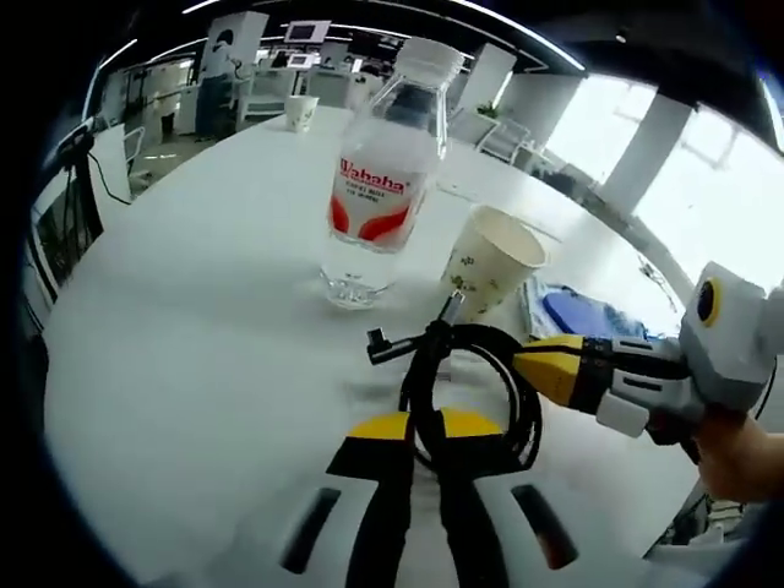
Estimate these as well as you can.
paper cup pixel = (x=489, y=261)
